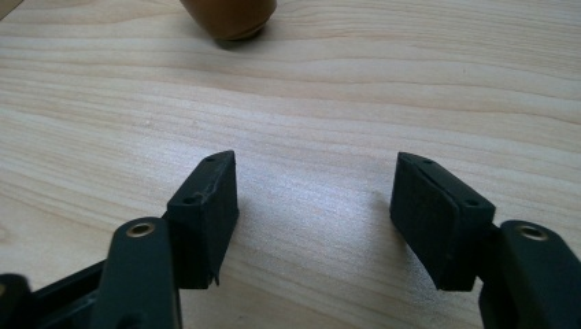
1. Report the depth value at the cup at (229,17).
5.0 inches
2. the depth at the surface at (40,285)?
3.7 inches
